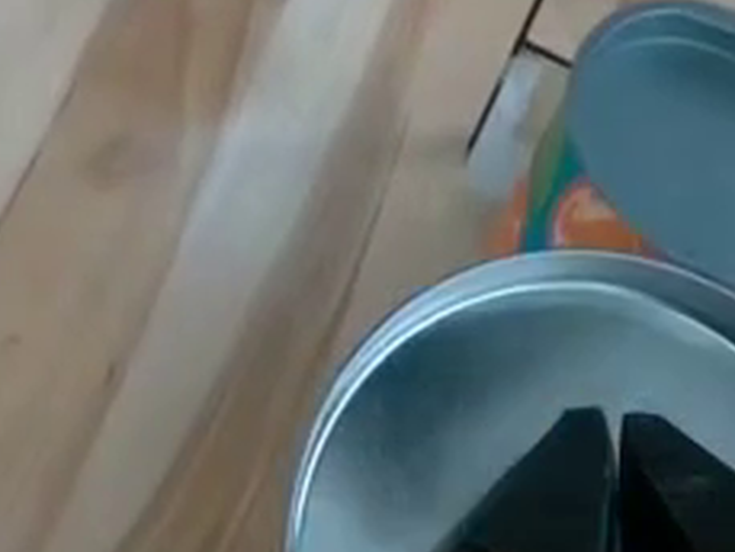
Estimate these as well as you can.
Q: Depth of the spot at [107, 508] from the viewer? Roughly is fine.
A: approx. 233 millimeters
Q: Is the spot at [364, 290] less than 600 millimeters away from where the picture was taken?
A: yes
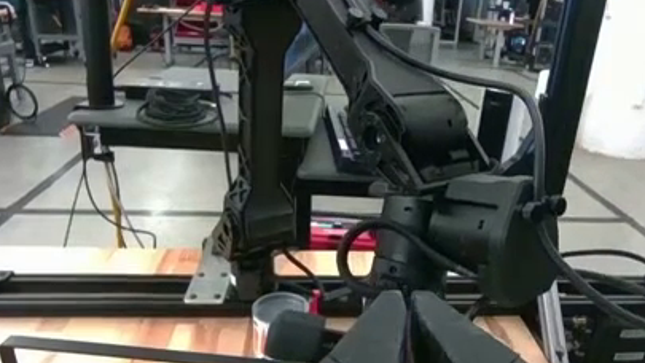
Q: Depth of the spot at [454, 339] from the viewer? Roughly is fine.
A: approx. 77 millimeters
Q: Is the spot at [250, 16] less than 1000 millimeters away from where the picture was taken?
A: yes
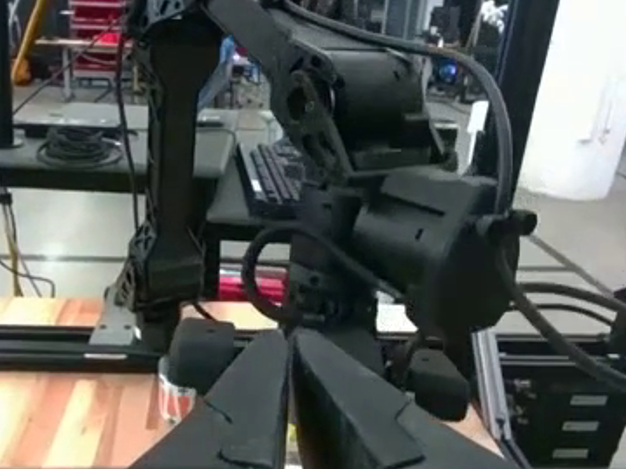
Q: Depth of the spot at [391, 135] from the viewer? Roughly is fine.
A: approx. 328 millimeters
Q: Is the spot at [339, 372] less than 43 millimeters away from where the picture was taken?
A: no
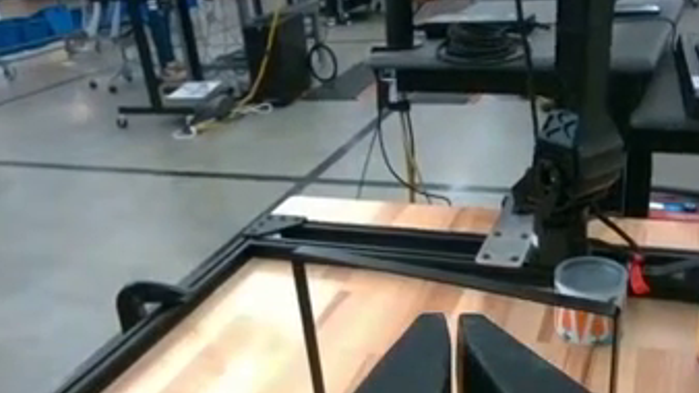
Q: Depth of the spot at [298, 228] from the viewer? Roughly is fine.
A: approx. 849 millimeters
Q: Is the spot at [83, 195] less than 3000 millimeters away from where the picture was taken?
A: no
